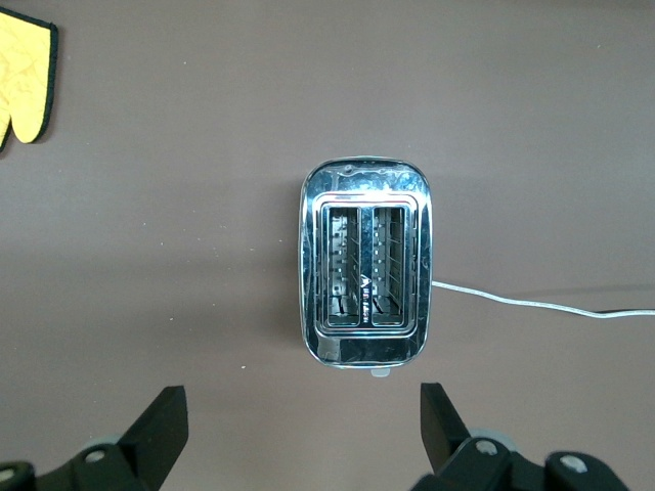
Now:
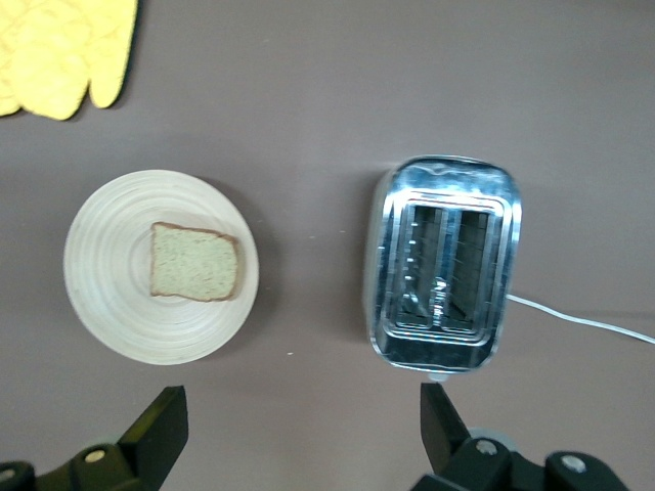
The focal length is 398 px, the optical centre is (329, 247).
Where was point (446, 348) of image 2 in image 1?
[379, 343]
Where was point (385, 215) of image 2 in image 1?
[303, 220]
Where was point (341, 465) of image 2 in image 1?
[307, 472]
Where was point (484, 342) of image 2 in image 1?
[413, 333]
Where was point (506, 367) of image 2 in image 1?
[455, 355]
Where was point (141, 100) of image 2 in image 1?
[67, 132]
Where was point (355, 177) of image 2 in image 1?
[287, 186]
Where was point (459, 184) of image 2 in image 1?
[369, 183]
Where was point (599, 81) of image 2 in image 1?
[506, 74]
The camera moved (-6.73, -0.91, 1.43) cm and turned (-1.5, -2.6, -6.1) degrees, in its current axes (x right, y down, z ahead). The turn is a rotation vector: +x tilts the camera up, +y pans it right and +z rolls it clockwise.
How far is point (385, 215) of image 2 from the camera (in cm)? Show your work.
Same point in image 1: (303, 220)
Lens distortion: small
Corrected for the turn = (303, 220) rotated by (1.5, 2.6, 6.1) degrees = (325, 208)
Shift in x = 325 − 385 = -60 px
Pixels from centre = 325 − 329 = -4 px
Depth = (focal length × move right − pixels from centre × move ahead) / shift = (398 × (-6.73) − (-4) × 1.43) / (-60) = (-2678.54 − (-5.72)) / (-60) = -2672.82 / (-60) = 44.5 cm
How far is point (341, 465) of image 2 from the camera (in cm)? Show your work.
Same point in image 1: (307, 472)
Lens distortion: small
Corrected for the turn = (307, 472) rotated by (1.5, 2.6, 6.1) degrees = (302, 455)
Shift in x = 302 − 341 = -39 px
Pixels from centre = 302 − 329 = -27 px
Depth = (focal length × move right − pixels from centre × move ahead) / shift = (398 × (-6.73) − (-27) × 1.43) / (-39) = (-2678.54 − (-38.61)) / (-39) = -2639.93 / (-39) = 67.7 cm
